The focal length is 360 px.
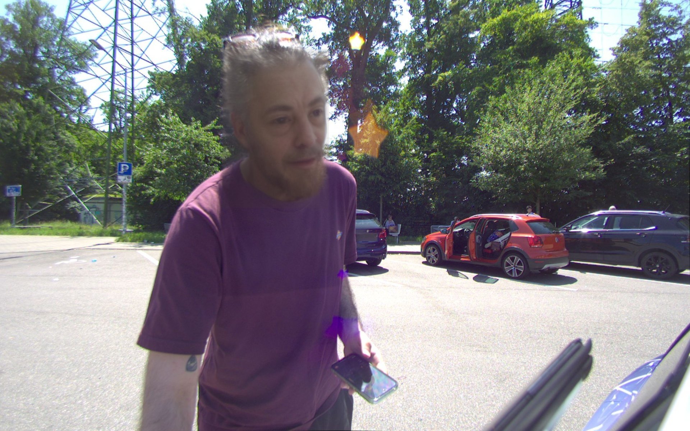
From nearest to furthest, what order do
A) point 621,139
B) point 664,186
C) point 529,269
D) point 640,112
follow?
1. point 529,269
2. point 664,186
3. point 621,139
4. point 640,112

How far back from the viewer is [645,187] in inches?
813

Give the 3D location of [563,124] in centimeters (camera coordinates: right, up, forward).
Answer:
(1158, 433, 1850)

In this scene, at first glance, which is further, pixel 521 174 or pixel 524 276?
pixel 521 174

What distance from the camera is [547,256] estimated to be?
799 cm

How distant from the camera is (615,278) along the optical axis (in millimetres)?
8253

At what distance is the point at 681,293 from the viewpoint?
6.70m

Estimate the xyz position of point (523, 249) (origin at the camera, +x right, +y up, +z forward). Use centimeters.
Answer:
(422, -85, 824)

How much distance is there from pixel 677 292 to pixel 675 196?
17992 millimetres

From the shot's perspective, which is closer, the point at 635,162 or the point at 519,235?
the point at 519,235

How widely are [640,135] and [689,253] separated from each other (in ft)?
57.4

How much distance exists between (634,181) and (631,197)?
1886 millimetres

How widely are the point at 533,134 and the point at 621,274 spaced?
8.20 m

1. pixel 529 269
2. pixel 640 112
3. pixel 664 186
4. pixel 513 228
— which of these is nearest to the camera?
pixel 529 269

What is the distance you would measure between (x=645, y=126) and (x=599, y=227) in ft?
50.7

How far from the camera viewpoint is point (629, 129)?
21.5 meters

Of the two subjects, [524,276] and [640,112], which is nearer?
[524,276]

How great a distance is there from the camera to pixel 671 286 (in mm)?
7404

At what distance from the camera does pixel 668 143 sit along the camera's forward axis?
1897 cm

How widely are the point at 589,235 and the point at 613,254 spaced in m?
0.69

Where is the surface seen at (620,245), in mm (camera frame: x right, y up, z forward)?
(7051, -825, 8974)

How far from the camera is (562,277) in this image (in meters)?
8.27

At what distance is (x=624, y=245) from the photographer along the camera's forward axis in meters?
8.92
